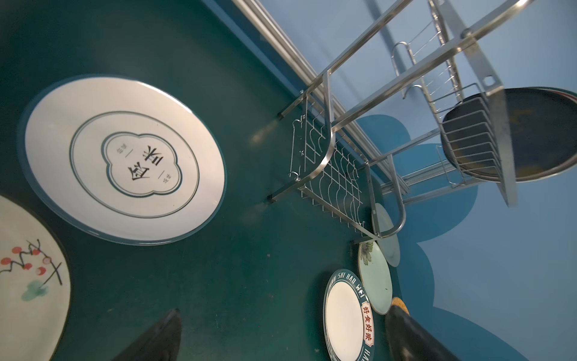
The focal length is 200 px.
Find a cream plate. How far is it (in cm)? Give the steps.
Position in the image: (123, 163)
Endpoints: (86, 231), (157, 89)
Size in the image = sqrt((157 - 86)^2 + (231 - 89)^2) = 159 px
Actual size: about 18.3 cm
Distance = focal length * actual size / size in the image = 200 * 18.3 / 159 = 23.0 cm
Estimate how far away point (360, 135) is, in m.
0.63
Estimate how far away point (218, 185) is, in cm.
29.3
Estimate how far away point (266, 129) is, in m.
0.43
